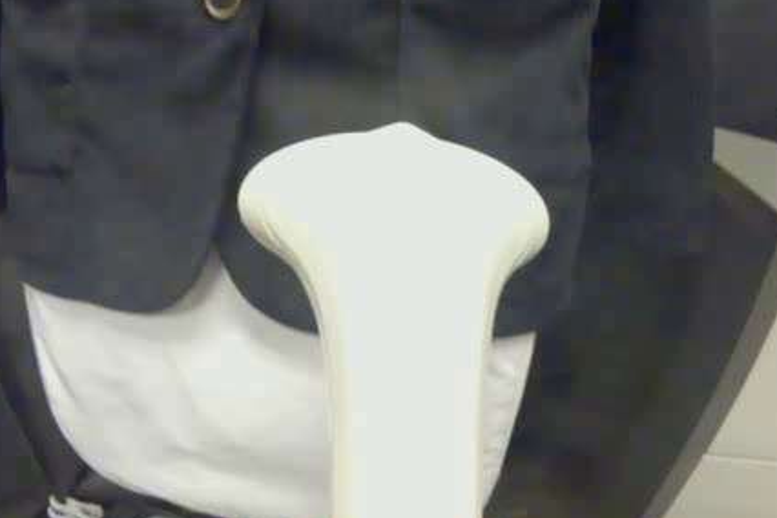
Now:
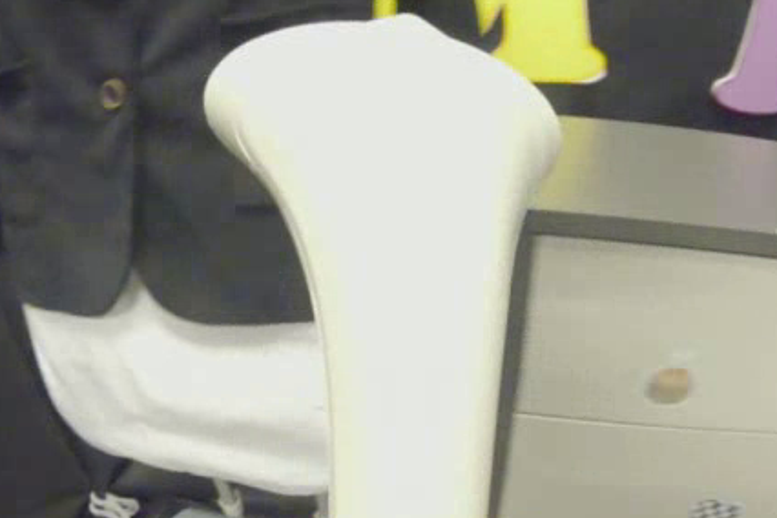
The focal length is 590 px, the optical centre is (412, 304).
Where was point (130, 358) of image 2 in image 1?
[189, 372]
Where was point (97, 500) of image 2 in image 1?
[57, 505]
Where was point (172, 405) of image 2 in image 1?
[237, 438]
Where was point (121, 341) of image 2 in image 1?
[180, 349]
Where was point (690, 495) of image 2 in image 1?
out of view
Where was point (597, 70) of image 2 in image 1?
hidden
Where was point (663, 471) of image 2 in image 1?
out of view
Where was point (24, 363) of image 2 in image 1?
out of view
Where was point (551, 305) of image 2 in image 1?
out of view
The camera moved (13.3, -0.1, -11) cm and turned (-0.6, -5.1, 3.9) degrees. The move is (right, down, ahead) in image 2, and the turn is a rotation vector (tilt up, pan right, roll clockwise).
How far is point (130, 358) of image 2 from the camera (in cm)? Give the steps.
In image 1: (189, 372)
Lens distortion: too large to triangulate
Depth by eye ≈ 45.0 cm
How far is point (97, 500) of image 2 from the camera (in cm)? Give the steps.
In image 1: (57, 505)
Lens distortion: too large to triangulate
Depth by eye ≈ 121.2 cm
